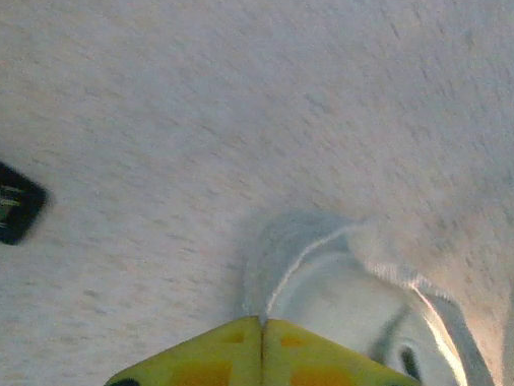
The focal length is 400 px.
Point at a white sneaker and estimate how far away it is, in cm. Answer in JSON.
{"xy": [323, 273], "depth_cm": 17.3}
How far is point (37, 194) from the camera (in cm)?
22.2
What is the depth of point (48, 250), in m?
0.224
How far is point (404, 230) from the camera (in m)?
0.225
